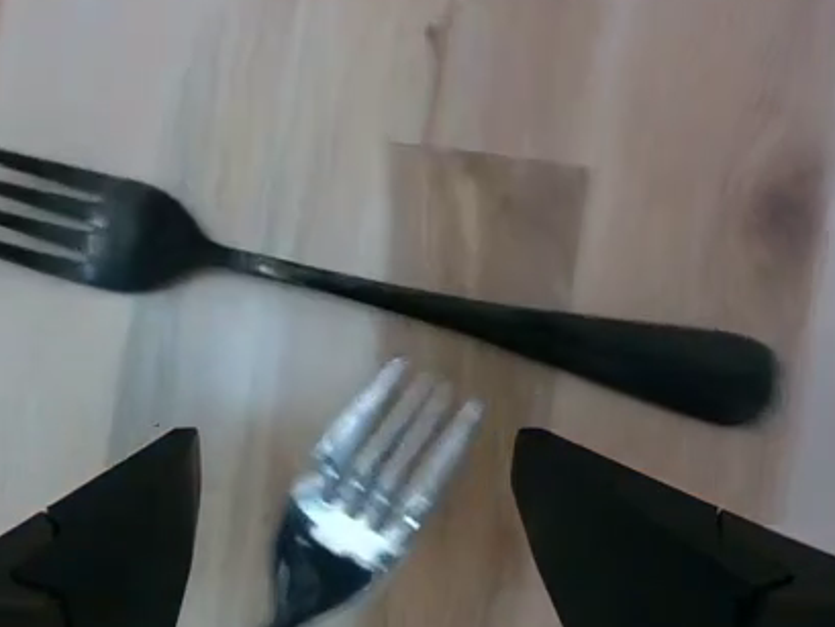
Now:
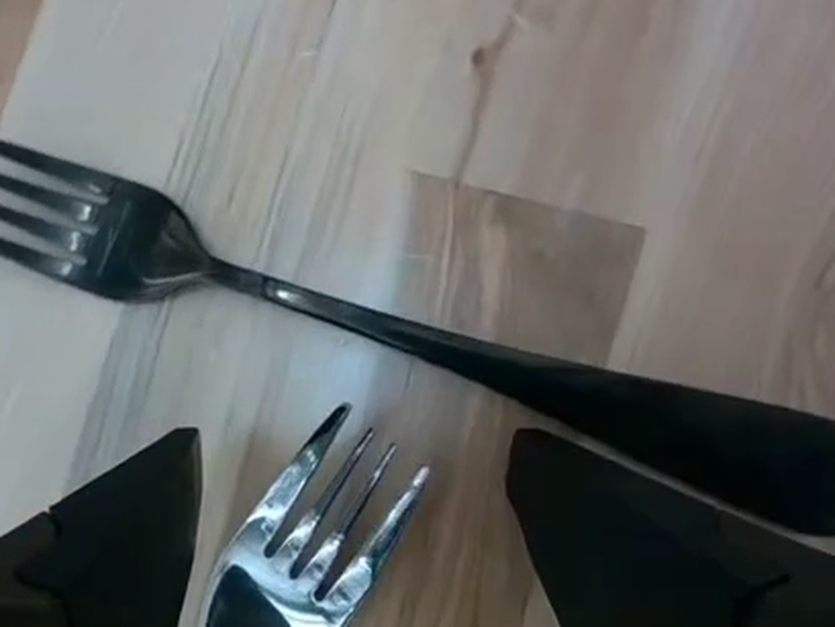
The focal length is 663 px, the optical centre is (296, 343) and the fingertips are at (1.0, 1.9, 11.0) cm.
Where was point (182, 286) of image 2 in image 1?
[191, 275]
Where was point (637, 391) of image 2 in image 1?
[599, 330]
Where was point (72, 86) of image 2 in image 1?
[49, 92]
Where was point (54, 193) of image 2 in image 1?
[53, 196]
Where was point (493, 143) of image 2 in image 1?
[454, 109]
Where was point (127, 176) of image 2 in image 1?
[116, 173]
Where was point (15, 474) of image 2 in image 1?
[52, 464]
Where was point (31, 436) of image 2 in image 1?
[62, 428]
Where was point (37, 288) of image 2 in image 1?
[47, 288]
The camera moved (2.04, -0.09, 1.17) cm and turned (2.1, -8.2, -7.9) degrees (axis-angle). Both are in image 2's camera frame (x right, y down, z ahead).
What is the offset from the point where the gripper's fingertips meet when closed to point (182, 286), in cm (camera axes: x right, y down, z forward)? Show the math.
Match in image 1: (191, 275)
Lens distortion: small
Corrected for the turn = (191, 275) rotated by (-2.1, 8.2, 7.9) degrees = (295, 293)
Parallax in x = 295 - 182 = 113 px
Pixels from centre = 295 - 296 = -1 px
Depth = (focal length × move right - pixels from centre × move ahead) / parallax = (663 × 2.04 - (-1) × 1.17) / 113 = (1352.52 - (-1.17)) / 113 = 1353.69 / 113 = 12.0 cm
Right of the camera = (x - centre x) × depth / focal length = (182 - 296) × 12.0 / 663 = -2.1 cm
Down from the camera = (y - centre y) × depth / focal length = (286 - 343) × 12.0 / 663 = -1.0 cm
From the fingertips = (right, down, depth) - fingertips = (-2.1, -1.0, 12.0) - (1.0, 1.9, 11.0) = (-3.1, -2.9, 1.0) cm
Is that point where the fingertips would close? no
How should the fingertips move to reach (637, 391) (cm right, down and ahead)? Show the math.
Match in image 1: (599, 330)
Lens distortion: small
Corrected for the turn = (599, 330) rotated by (-2.1, 8.2, 7.9) degrees = (720, 406)
Parallax in x = 720 - 637 = 83 px
Pixels from centre = 720 - 296 = 424 px
Depth = (focal length × move right - pixels from centre × move ahead) / parallax = (663 × 2.04 - 424 × 1.17) / 83 = (1352.52 - 496.08) / 83 = 856.44 / 83 = 10.3 cm
Right of the camera = (x - centre x) × depth / focal length = (637 - 296) × 10.3 / 663 = 5.3 cm
Down from the camera = (y - centre y) × depth / focal length = (391 - 343) × 10.3 / 663 = 0.7 cm
From the fingertips = (right, down, depth) - fingertips = (5.3, 0.7, 10.3) - (1.0, 1.9, 11.0) = (4.3, -1.2, -0.7) cm
Is that point where the fingertips would close? maybe
